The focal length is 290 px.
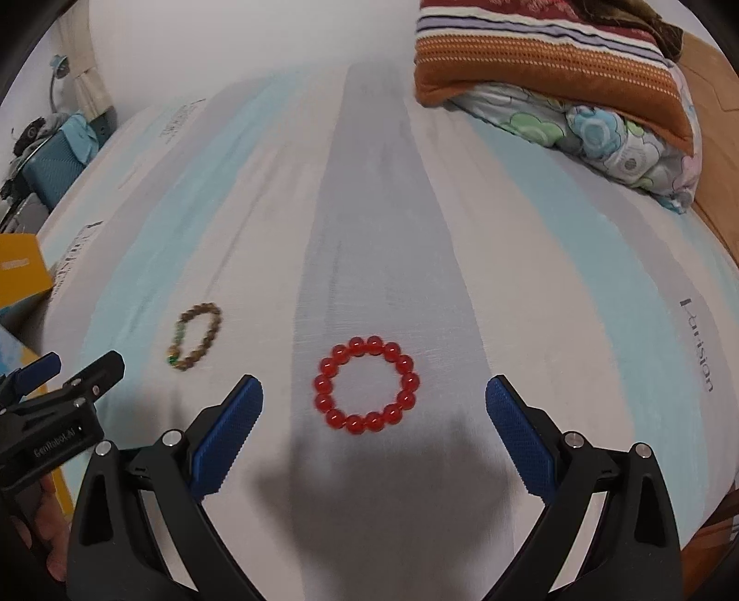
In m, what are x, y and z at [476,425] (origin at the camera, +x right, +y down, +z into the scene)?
(0.070, 0.087, 0.178)

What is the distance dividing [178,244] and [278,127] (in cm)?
33.8

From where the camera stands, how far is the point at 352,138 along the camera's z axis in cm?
43.2

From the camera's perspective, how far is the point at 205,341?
0.205 m

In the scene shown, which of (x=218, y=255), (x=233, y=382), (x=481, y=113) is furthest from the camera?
(x=481, y=113)

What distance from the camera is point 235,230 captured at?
0.294 metres

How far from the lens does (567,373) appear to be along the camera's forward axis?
19.4cm

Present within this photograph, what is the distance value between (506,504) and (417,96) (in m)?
0.750

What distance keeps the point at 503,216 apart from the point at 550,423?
291mm

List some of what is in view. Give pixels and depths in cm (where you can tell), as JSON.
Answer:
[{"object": "striped mattress", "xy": [370, 207], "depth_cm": 31.3}, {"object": "red bead bracelet", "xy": [367, 384]}]

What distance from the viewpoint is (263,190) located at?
13.50 inches

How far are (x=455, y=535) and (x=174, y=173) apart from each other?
657mm

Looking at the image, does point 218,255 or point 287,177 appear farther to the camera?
point 287,177

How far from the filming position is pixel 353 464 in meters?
0.164

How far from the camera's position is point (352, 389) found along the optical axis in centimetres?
19.3

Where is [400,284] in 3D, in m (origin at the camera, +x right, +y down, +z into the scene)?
(0.020, -0.015, 0.247)

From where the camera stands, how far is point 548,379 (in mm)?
193

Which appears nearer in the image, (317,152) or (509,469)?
(509,469)
